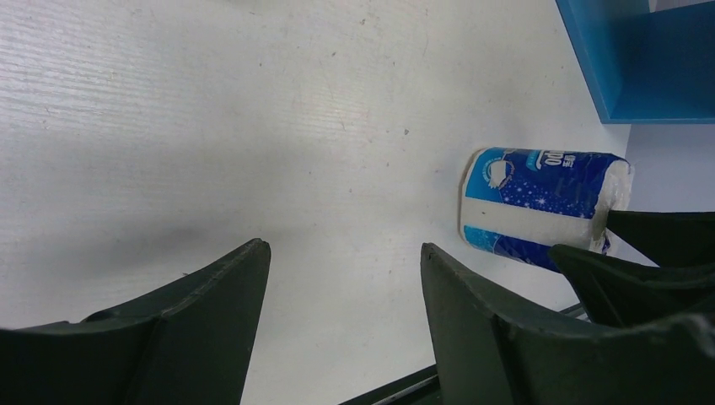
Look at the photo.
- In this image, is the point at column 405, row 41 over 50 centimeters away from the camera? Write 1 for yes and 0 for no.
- 0
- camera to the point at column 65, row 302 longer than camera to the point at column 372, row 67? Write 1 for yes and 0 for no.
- 0
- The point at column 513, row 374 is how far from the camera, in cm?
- In camera coordinates, the point at column 513, row 374 has a depth of 6.1 centimeters.
